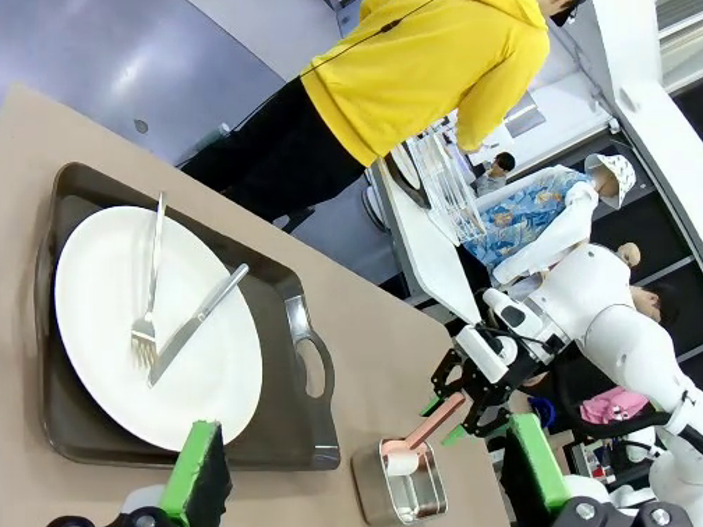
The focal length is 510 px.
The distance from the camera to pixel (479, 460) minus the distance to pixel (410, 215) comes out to -0.61 m.
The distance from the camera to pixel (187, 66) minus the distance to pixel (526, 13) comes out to 1.43 m.
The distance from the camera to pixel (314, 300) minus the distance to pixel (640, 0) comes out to -2.27 m.
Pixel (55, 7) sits 1.74 m from the camera.
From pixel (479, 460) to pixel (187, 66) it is 2.39 m.
